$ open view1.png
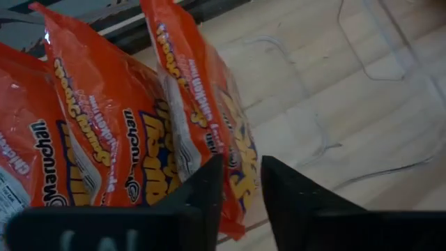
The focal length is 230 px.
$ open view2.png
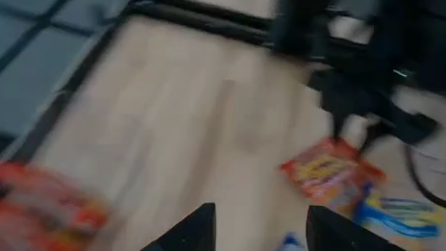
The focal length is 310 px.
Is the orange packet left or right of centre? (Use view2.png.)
right
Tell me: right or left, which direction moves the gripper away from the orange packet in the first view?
right
